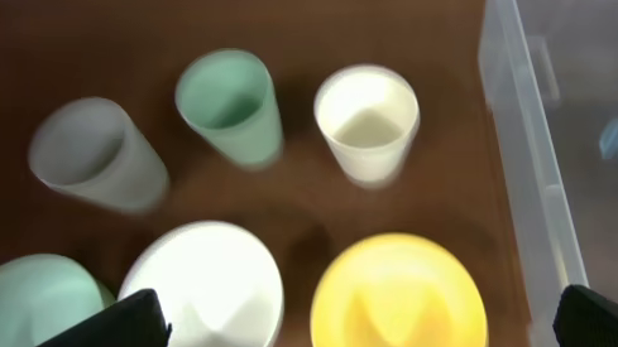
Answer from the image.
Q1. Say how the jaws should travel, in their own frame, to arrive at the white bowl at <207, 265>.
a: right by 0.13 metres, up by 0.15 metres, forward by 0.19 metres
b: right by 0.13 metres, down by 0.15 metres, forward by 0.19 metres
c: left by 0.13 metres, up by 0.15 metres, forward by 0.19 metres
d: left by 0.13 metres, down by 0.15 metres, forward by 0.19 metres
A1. d

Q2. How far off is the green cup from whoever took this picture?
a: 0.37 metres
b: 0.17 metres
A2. a

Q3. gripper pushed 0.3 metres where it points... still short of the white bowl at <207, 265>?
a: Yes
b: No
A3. b

